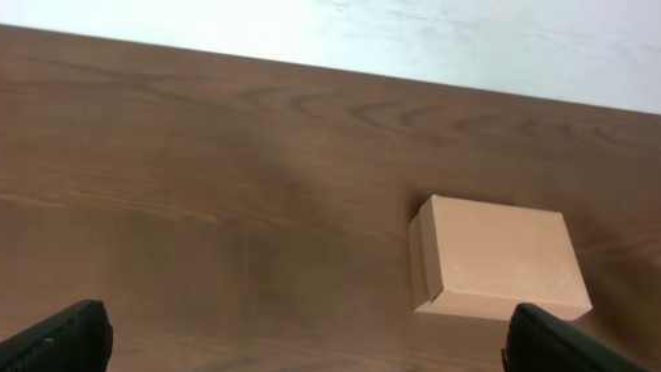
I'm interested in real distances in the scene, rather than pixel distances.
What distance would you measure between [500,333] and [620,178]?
42.7 centimetres

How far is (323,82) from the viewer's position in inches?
32.00

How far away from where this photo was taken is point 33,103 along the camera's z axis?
2.201ft

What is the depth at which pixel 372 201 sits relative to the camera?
2.284ft

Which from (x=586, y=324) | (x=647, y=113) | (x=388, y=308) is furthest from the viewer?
(x=647, y=113)

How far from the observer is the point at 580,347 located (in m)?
0.07

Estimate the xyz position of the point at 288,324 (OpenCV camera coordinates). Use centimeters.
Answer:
(-5.7, 18.4, 57.3)

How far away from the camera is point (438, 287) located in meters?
0.54

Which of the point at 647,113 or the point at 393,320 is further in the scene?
the point at 647,113

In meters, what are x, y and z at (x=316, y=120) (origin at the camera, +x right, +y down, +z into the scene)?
(-0.027, -0.118, 0.761)

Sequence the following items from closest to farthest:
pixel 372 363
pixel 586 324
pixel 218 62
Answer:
1. pixel 372 363
2. pixel 586 324
3. pixel 218 62

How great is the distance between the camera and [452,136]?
2.633ft

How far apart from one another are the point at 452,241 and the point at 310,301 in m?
0.21

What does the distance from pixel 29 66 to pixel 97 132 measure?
0.653 ft

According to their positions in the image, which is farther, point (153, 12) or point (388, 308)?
point (153, 12)

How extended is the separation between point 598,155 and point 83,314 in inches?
37.45

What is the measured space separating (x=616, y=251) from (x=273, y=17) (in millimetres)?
703

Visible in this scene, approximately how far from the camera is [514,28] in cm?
75.7

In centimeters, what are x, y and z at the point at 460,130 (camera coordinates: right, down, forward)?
(24.2, -10.4, 81.4)

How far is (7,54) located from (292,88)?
1.678ft

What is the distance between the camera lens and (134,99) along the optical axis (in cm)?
71.2

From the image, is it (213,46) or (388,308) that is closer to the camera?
(388,308)

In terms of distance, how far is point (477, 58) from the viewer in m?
0.81
